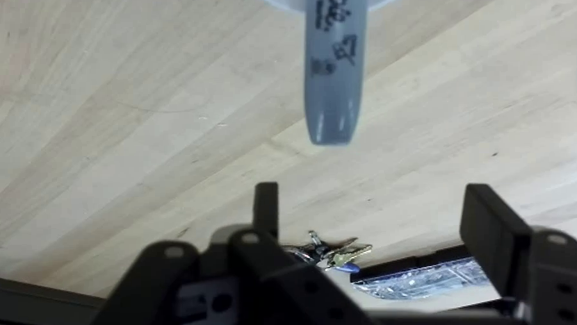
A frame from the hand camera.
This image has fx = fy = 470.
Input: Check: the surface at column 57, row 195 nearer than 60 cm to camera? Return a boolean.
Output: True
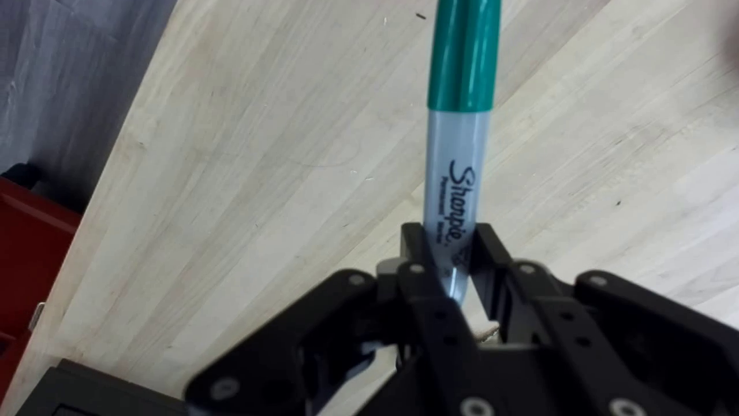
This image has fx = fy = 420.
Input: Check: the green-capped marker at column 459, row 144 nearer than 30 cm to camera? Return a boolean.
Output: True
